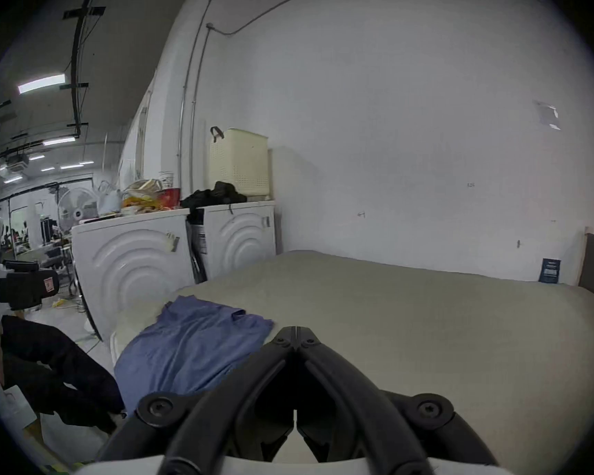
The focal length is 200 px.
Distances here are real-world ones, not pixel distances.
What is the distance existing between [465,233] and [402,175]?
47.0 cm

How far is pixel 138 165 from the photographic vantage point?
6.287ft

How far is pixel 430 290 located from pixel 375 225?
533mm

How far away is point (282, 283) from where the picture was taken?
2.637ft

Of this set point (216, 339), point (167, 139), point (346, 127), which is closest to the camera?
point (216, 339)

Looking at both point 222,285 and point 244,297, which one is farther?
point 222,285

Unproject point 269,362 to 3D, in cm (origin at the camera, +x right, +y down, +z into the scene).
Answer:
(-1.1, 5.2, 7.1)

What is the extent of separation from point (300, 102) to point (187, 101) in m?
1.183

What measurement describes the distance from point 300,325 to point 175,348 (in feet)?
1.132

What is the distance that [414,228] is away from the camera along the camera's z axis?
0.962m

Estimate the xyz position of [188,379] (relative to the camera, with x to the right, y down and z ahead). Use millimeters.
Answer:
(-223, 287, 288)

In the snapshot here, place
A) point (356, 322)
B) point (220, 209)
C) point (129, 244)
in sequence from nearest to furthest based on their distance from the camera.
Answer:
1. point (356, 322)
2. point (129, 244)
3. point (220, 209)

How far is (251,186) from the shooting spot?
4.196ft

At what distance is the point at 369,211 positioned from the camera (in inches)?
43.64

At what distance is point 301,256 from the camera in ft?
3.917

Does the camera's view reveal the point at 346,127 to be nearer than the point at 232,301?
No

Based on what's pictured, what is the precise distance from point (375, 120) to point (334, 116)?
0.924ft

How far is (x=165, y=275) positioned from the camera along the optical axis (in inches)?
29.85

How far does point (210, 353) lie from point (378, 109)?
1.370 m

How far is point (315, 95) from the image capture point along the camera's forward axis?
1163 millimetres

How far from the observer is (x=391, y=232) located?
1.045 m

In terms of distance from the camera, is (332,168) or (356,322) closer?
(356,322)

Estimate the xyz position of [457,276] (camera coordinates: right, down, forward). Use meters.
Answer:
(0.788, 0.188, 0.742)
